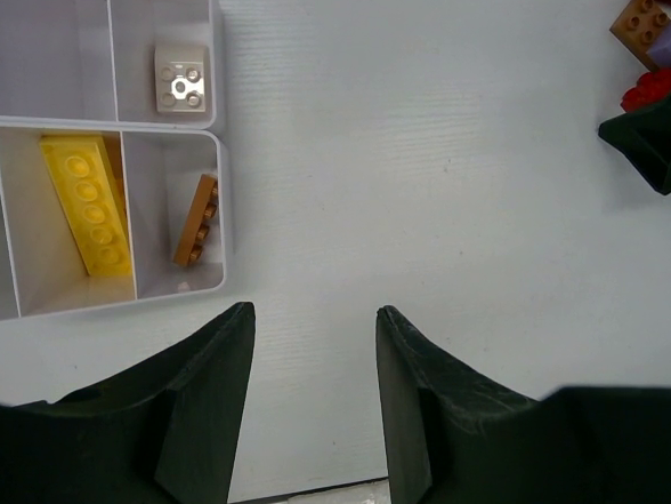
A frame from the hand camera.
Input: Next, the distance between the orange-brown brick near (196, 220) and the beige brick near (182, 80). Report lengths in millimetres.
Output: Approximately 92 mm
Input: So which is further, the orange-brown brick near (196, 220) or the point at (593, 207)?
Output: The point at (593, 207)
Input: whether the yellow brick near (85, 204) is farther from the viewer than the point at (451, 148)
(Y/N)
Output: N
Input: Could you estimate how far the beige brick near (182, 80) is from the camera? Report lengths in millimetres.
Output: Approximately 292 mm
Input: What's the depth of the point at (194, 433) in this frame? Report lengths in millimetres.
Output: Approximately 87 mm
